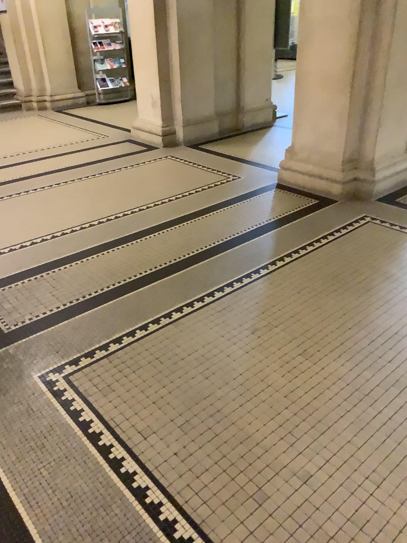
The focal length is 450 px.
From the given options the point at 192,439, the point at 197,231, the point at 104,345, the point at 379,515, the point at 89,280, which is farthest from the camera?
the point at 197,231

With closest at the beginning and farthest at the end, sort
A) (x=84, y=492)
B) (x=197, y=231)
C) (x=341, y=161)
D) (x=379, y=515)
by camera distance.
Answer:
(x=379, y=515), (x=84, y=492), (x=197, y=231), (x=341, y=161)

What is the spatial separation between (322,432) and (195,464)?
0.51 metres

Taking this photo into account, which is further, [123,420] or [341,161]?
[341,161]

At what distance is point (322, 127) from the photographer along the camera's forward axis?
3.91 m

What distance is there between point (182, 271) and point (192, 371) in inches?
37.2

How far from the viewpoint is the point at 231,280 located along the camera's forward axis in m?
2.80

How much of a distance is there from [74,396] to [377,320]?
1563 mm

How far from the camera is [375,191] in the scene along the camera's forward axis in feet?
12.8

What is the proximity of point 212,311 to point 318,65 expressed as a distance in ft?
8.00

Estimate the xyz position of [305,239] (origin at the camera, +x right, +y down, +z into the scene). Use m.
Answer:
(0.75, -0.19, 3.28)

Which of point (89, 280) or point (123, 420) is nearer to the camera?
point (123, 420)

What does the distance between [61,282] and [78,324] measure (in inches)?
19.8

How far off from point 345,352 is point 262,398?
1.72ft

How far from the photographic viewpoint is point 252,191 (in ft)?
13.8

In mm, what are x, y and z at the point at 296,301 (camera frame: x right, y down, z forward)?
(538, 203, 2574)

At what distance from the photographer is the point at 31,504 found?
153cm

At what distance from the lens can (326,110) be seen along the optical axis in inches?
150

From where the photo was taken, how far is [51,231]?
3531 millimetres

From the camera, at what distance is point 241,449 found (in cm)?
170

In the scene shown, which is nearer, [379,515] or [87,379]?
[379,515]

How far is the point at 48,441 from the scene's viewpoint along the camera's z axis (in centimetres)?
177

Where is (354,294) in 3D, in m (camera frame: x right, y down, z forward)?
(0.87, 0.17, 2.60)
